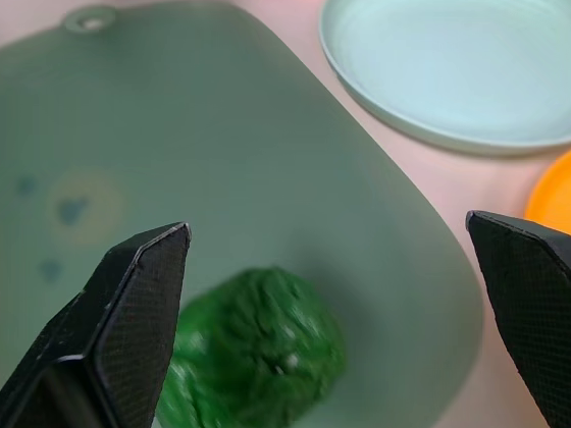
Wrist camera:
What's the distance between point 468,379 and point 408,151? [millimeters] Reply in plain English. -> They're about 124 mm apart.
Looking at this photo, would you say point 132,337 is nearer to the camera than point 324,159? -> yep
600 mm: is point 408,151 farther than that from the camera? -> nope
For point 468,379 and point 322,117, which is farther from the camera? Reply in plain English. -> Point 322,117 is further away.
